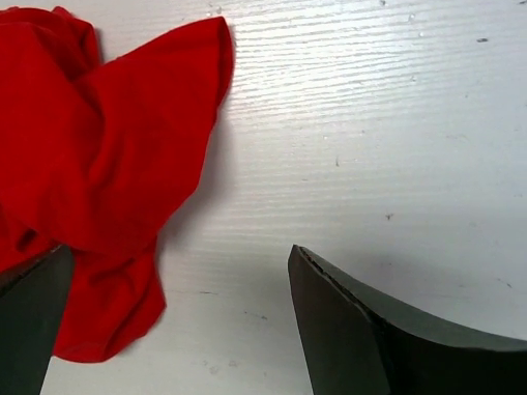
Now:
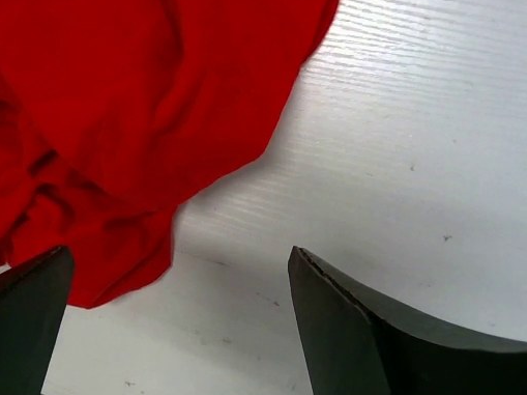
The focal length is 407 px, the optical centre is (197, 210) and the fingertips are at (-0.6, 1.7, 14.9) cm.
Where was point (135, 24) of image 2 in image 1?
[61, 114]
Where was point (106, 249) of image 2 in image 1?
[98, 301]
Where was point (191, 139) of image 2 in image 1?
[127, 188]
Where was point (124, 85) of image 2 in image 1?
[60, 159]
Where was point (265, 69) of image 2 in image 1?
[182, 119]
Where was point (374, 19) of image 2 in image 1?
[265, 55]
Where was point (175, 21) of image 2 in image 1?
[95, 103]
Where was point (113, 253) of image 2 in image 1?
[105, 303]
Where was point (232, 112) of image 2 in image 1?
[157, 159]
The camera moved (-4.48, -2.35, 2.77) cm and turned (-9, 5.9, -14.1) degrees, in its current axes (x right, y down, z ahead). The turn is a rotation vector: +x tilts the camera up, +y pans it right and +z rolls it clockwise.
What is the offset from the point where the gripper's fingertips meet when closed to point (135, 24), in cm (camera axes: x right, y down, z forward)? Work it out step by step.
Same point in image 1: (61, 114)
Lens distortion: small
With the camera's turn undone = (61, 114) rotated by (9, -5.9, 14.1) degrees = (42, -1)
Parallax in x = 42 − 135 = -93 px
Pixels from centre = 42 − 197 = -155 px
Depth = (focal length × move right − pixels from centre × move ahead) ÷ parallax = (407 × (-4.48) − (-155) × 2.77) ÷ (-93) = (-1823.36 − (-429.35)) ÷ (-93) = -1394.01 ÷ (-93) = 15.0 cm
Right of the camera = (x − centre x) × depth ÷ focal length = (135 − 197) × 15.0 ÷ 407 = -2.3 cm
Down from the camera = (y − centre y) × depth ÷ focal length = (24 − 210) × 15.0 ÷ 407 = -6.9 cm
From the fingertips = (right, down, depth) − fingertips = (-2.3, -6.9, 15.0) − (-0.6, 1.7, 14.9) = (-1.7, -8.6, 0.1) cm
Between the fingers? no
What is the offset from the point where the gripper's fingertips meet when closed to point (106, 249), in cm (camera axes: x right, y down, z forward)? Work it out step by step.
Same point in image 1: (98, 301)
Lens distortion: small
With the camera's turn undone = (98, 301) rotated by (9, -5.9, 14.1) degrees = (43, 206)
Parallax in x = 43 − 106 = -63 px
Pixels from centre = 43 − 197 = -154 px
Depth = (focal length × move right − pixels from centre × move ahead) ÷ parallax = (407 × (-4.48) − (-154) × 2.77) ÷ (-63) = (-1823.36 − (-426.58)) ÷ (-63) = -1396.78 ÷ (-63) = 22.2 cm
Right of the camera = (x − centre x) × depth ÷ focal length = (106 − 197) × 22.2 ÷ 407 = -5.0 cm
Down from the camera = (y − centre y) × depth ÷ focal length = (249 − 210) × 22.2 ÷ 407 = 2.1 cm
From the fingertips = (right, down, depth) − fingertips = (-5.0, 2.1, 22.2) − (-0.6, 1.7, 14.9) = (-4.4, 0.4, 7.3) cm
Between the fingers? no
